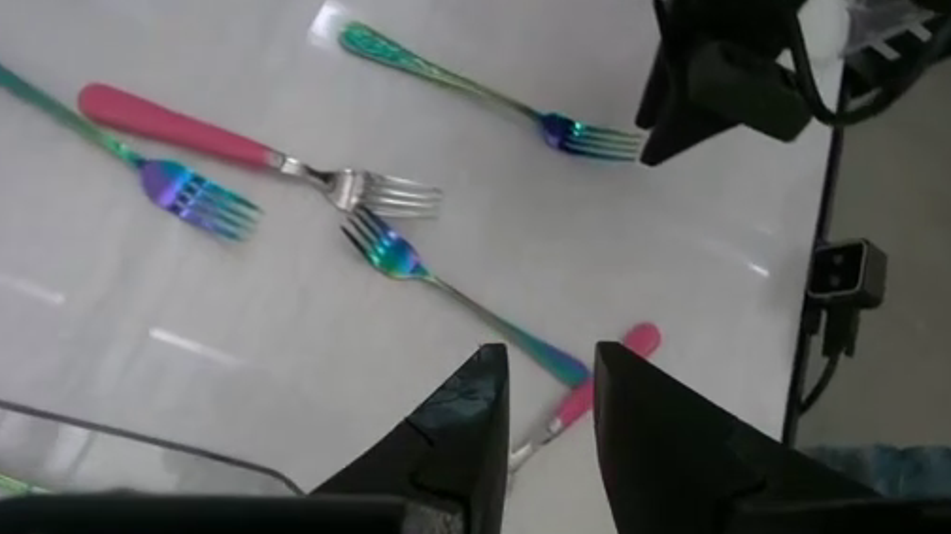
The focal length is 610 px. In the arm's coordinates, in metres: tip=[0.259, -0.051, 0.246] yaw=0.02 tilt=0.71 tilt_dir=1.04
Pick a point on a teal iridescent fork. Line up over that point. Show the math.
Teal iridescent fork: pixel (378, 242)
Going straight down, the gripper lands at: (319, 405)
Error right in the image ≈ 0.025 m
Error up in the image ≈ 0.092 m
Image right, in the arm's axes = (cos(yaw), sin(yaw)) = (cos(0.02), sin(0.02)) = (1.000, 0.020)
Image up, in the arm's axes = (-sin(yaw), cos(yaw)) = (-0.020, 1.000)
Move = error right × image right + error up × image up = 0.025 × (1.000, 0.020) + 0.092 × (-0.020, 1.000) = (0.023, 0.092) m
New position = tip + move = (0.259, -0.051) + (0.023, 0.092) = (0.282, 0.041) m
Length of the move = √(0.023² + 0.092²) = 0.095 m
Lined up already (within 0.02 m)? 0.095 ≥ 0.02, so no
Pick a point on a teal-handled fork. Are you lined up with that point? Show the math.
Teal-handled fork: pixel (182, 191)
Going straight down, the gripper lands at: (319, 405)
Error right in the image ≈ -0.079 m
Error up in the image ≈ 0.109 m
Image right, in the arm's axes = (cos(yaw), sin(yaw)) = (cos(0.02), sin(0.02)) = (1.000, 0.020)
Image up, in the arm's axes = (-sin(yaw), cos(yaw)) = (-0.020, 1.000)
Move = error right × image right + error up × image up = -0.079 × (1.000, 0.020) + 0.109 × (-0.020, 1.000) = (-0.081, 0.107) m
New position = tip + move = (0.259, -0.051) + (-0.081, 0.107) = (0.178, 0.056) m
Length of the move = √((-0.081)² + 0.107²) = 0.134 m
Lined up (within 0.02 m)? 0.134 ≥ 0.02, so no
